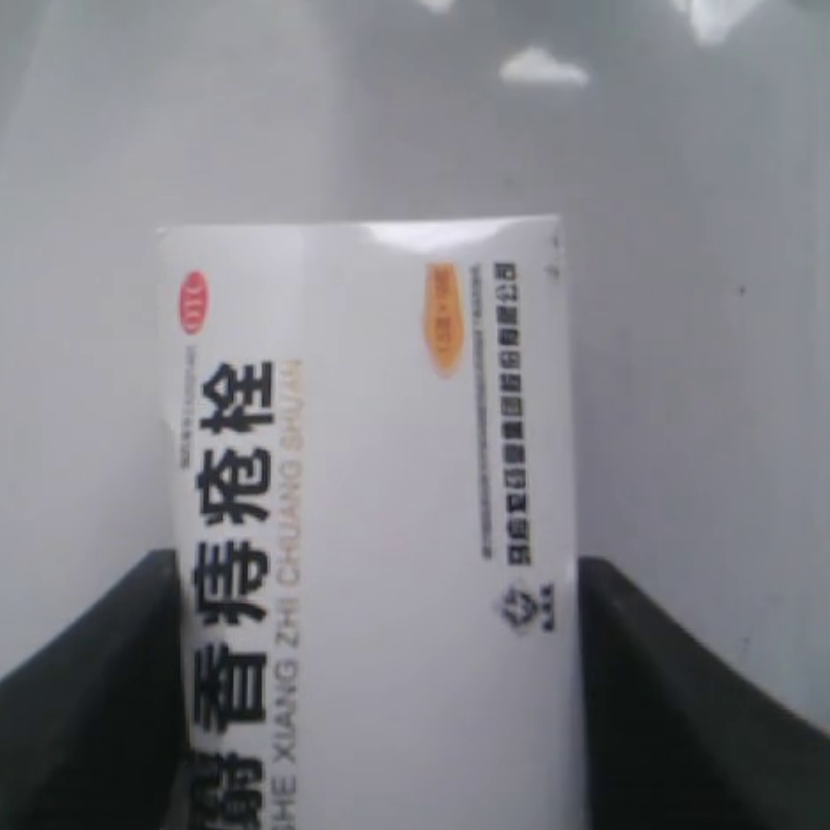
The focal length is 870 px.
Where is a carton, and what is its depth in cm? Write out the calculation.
Position in the image: (374, 533)
Edges: (176, 544), (576, 530)
Apparent size = √((576 − 176)² + (544 − 530)²) = 400 px
Real size ≈ 4.7 cm
Distance from the camera = focal length × real size / apparent size = 870 × 4.7 / 400 = 10.2 cm
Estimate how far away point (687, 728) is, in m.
0.08
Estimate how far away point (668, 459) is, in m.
0.15
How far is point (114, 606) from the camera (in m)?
0.10
